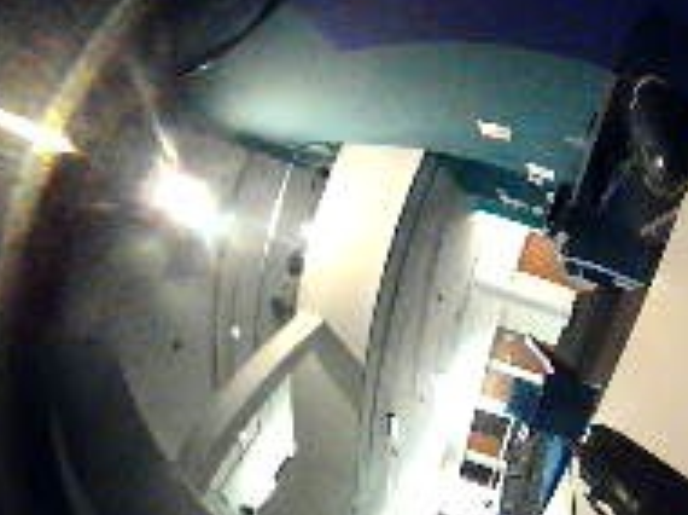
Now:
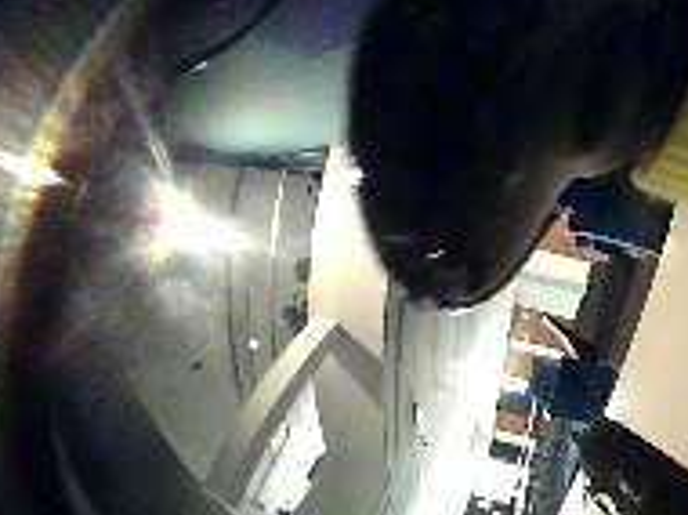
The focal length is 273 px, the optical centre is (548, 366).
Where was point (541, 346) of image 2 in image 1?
[520, 368]
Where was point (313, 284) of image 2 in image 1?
[304, 278]
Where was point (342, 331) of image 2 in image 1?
[326, 330]
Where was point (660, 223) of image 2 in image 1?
[649, 257]
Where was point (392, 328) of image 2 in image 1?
[378, 332]
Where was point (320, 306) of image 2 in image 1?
[308, 301]
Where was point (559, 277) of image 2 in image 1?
[544, 303]
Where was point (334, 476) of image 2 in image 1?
[303, 478]
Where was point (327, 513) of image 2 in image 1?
[293, 514]
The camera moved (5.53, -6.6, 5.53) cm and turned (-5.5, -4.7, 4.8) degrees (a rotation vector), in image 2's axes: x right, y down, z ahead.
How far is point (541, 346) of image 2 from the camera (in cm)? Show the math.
In image 1: (520, 368)
Lens distortion: small
With the camera's turn undone = (520, 368) rotated by (5.5, 4.7, -4.8) degrees = (542, 343)
Shift in y = 343 - 346 = -3 px, too small to triangulate
Depth by eye ≈ 590.1 cm
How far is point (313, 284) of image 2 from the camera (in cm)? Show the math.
In image 1: (304, 278)
Lens distortion: too large to triangulate
Depth by eye ≈ 319.6 cm
